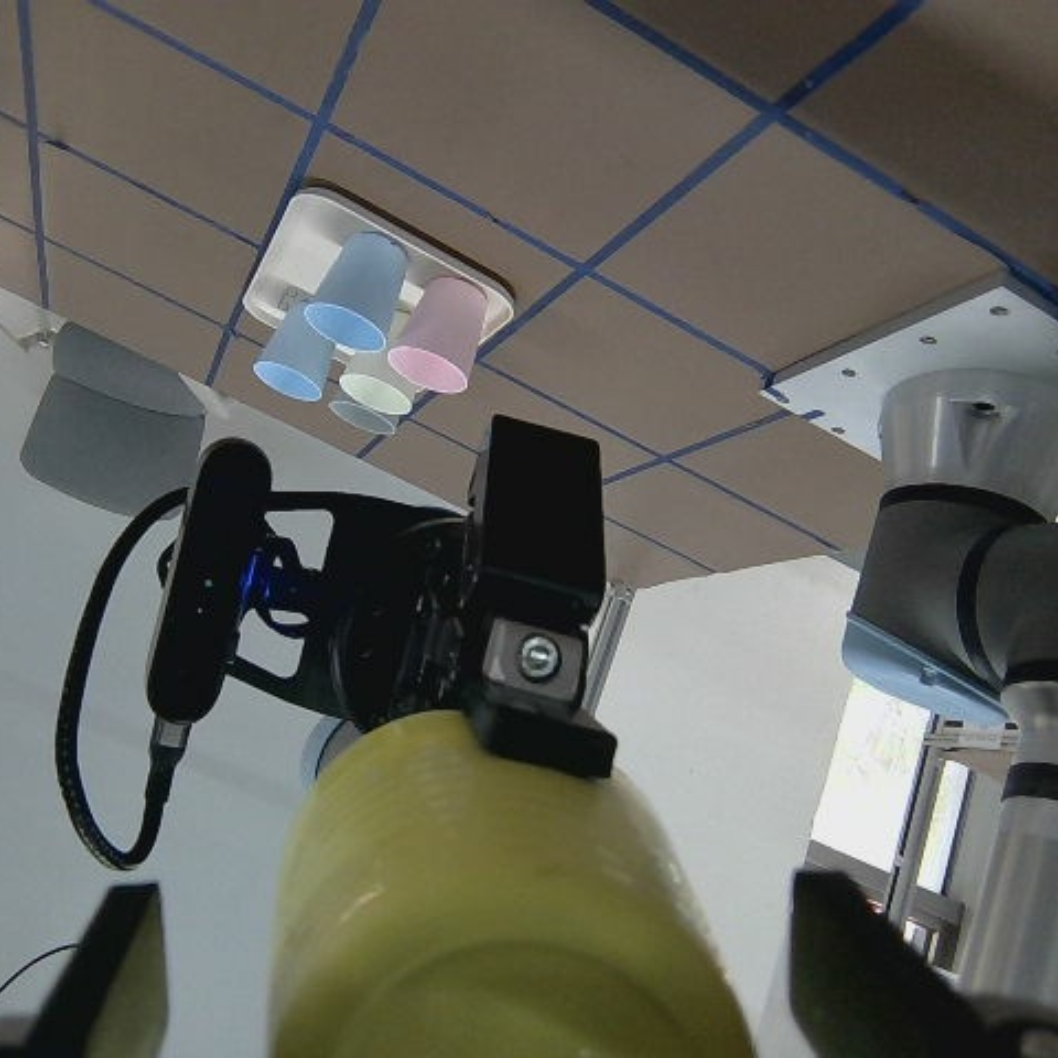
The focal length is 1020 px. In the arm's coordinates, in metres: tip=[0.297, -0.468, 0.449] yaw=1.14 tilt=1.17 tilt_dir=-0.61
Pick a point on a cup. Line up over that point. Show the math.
Cup: at (499, 904)
Going straight down, the gripper lands at: (471, 901)
Offset right in the picture ≈ 0.005 m
Offset up in the picture ≈ 0.001 m
Picture right, in the arm's axes = (cos(yaw), sin(yaw)) = (cos(1.14), sin(1.14)) = (0.418, 0.909)
Picture up, in the arm's axes = (-sin(yaw), cos(yaw)) = (-0.909, 0.418)
Move = offset right × picture right + offset up × picture up = 0.005 × (0.418, 0.909) + 0.001 × (-0.909, 0.418) = (0.001, 0.005) m
Goal = tip + move = (0.297, -0.468) + (0.001, 0.005) = (0.298, -0.463) m
Distance to move = √(0.001² + 0.005²) = 0.005 m
Lined up before the move (within 0.02 m)? 0.005 < 0.02, so yes
